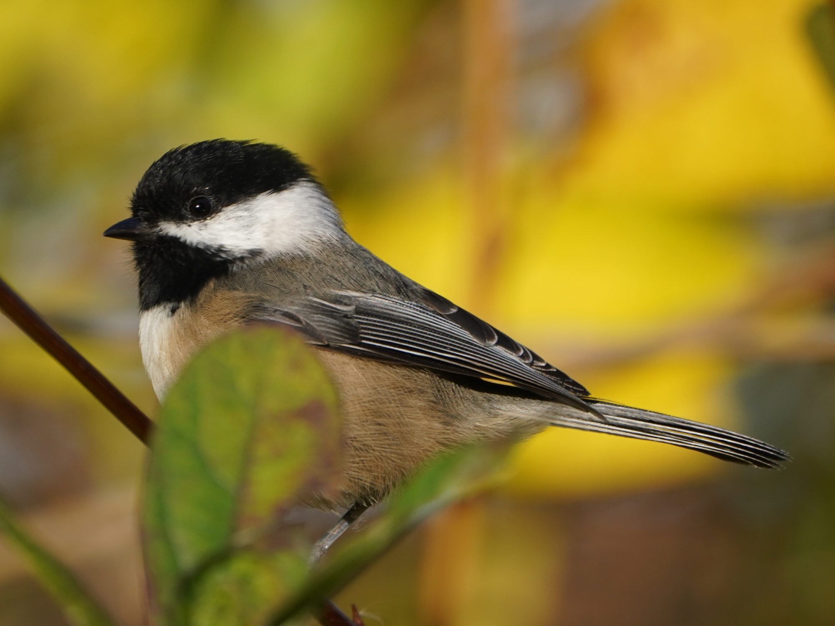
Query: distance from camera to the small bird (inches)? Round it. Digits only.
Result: 9
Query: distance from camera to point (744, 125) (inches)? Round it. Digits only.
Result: 9
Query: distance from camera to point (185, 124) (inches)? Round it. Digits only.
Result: 10
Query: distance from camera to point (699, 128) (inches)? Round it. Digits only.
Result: 9
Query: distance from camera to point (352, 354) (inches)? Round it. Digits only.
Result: 9
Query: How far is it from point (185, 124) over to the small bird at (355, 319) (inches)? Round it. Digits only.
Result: 2
